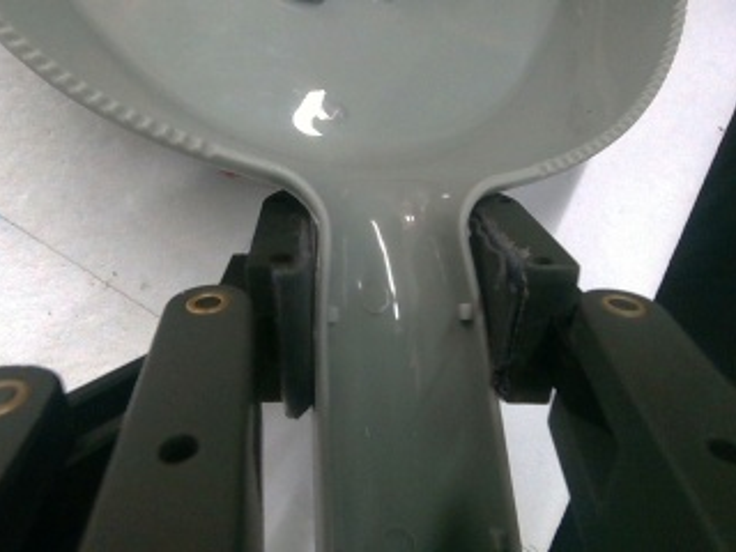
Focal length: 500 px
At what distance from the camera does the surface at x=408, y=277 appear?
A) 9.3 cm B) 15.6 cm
A
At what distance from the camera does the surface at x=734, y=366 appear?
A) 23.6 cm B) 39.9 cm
A
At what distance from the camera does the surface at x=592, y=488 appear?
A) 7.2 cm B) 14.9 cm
A
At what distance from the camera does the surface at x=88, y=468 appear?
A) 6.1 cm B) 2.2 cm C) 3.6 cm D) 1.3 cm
A
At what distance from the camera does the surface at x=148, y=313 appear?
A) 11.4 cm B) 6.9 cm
A
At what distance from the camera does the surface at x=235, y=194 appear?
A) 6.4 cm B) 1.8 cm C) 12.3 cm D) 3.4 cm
C
